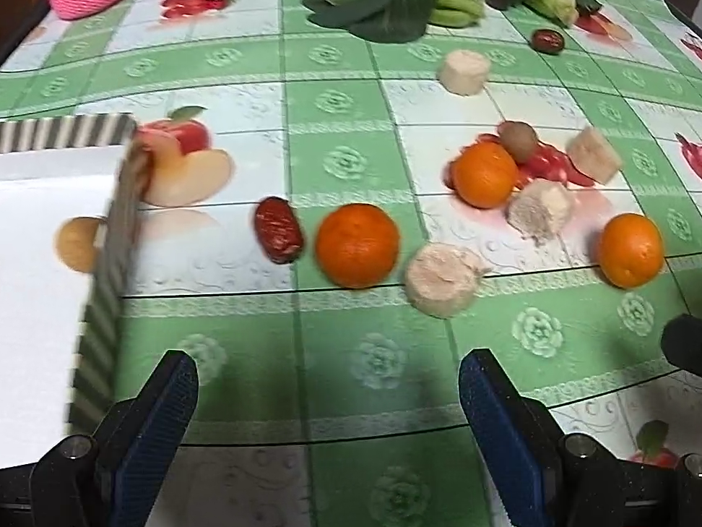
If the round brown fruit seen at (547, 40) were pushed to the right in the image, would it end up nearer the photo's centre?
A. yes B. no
B
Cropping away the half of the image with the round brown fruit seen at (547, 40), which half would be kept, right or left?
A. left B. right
A
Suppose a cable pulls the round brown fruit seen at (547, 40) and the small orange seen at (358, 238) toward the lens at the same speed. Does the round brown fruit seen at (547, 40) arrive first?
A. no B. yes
A
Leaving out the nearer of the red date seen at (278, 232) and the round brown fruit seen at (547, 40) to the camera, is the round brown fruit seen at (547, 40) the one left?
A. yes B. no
A
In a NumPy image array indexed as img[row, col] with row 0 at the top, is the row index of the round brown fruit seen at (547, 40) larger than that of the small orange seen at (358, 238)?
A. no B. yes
A
